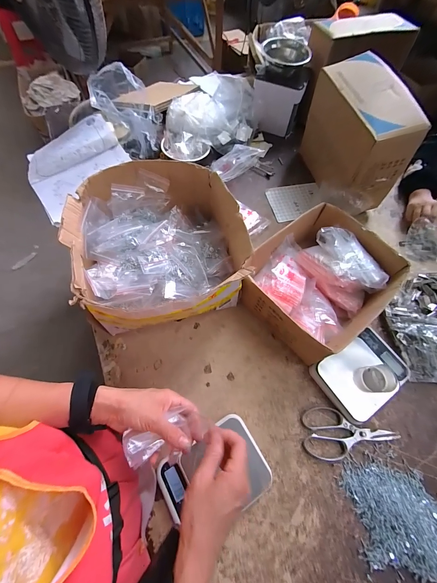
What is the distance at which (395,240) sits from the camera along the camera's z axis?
0.766 m

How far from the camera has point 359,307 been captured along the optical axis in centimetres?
62.1

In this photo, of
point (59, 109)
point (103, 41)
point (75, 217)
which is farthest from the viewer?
point (59, 109)

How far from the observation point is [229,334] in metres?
0.599

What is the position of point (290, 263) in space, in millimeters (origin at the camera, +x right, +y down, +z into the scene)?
(185, -73, 627)

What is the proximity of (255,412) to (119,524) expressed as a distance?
29.8 centimetres

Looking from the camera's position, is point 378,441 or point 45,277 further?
point 45,277

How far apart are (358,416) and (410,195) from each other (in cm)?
74.0

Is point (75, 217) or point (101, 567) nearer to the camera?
point (101, 567)

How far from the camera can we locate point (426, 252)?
0.726m

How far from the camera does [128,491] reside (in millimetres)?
375

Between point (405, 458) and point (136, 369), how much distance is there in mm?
608

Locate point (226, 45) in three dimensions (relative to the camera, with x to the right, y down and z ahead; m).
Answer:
(0.067, -2.112, 2.103)

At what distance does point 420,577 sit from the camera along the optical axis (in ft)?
1.416

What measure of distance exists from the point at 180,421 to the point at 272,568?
0.337m

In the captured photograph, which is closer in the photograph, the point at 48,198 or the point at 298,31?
the point at 48,198

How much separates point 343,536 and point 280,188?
88.3cm

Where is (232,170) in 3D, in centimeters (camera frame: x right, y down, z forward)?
(4.1, -35.6, 71.8)

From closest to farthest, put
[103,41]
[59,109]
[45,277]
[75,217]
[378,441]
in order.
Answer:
[75,217], [378,441], [103,41], [59,109], [45,277]

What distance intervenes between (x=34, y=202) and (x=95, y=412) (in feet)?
7.600

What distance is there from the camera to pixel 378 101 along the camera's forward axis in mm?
596

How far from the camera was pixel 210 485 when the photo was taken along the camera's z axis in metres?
0.289

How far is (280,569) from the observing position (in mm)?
433
